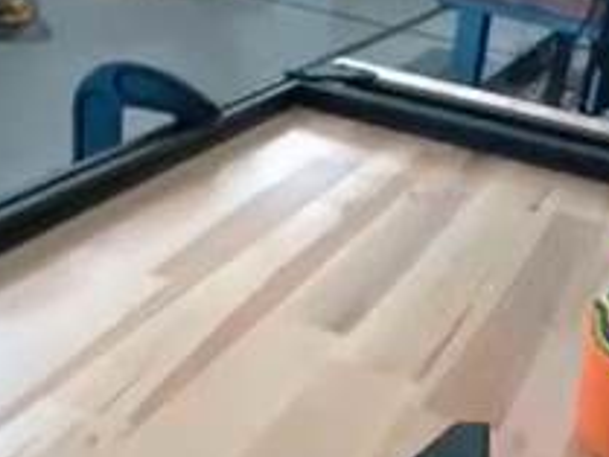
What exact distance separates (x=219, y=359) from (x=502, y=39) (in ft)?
5.744

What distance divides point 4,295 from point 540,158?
435 mm

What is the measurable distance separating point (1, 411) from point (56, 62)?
3723 millimetres

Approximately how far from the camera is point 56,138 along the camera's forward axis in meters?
3.225

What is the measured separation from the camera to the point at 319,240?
1.928ft

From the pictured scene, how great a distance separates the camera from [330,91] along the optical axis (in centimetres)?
82.8

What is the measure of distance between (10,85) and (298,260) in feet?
10.814

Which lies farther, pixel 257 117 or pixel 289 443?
pixel 257 117

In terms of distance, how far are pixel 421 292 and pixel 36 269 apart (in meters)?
0.199

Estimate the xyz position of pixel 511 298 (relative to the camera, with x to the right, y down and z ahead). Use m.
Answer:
(0.119, 0.040, 0.532)

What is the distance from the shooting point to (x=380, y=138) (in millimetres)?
782

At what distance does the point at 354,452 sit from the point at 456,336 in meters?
0.117

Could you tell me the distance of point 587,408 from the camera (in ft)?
1.327

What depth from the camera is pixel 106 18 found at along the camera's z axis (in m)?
4.357

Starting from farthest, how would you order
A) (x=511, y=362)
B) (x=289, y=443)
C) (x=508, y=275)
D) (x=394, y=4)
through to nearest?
(x=394, y=4) → (x=508, y=275) → (x=511, y=362) → (x=289, y=443)

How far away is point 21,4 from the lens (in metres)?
4.260

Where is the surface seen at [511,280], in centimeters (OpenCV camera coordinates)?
(12.4, 3.1, 55.6)

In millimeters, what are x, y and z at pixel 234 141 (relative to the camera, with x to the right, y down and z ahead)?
(-47, -64, 737)

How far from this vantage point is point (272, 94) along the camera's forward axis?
80.3cm

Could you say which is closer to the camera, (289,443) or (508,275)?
(289,443)

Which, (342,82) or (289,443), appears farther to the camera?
(342,82)

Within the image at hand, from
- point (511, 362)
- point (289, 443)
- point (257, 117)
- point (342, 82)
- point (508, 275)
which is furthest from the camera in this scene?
point (342, 82)

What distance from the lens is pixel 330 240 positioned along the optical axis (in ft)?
1.934
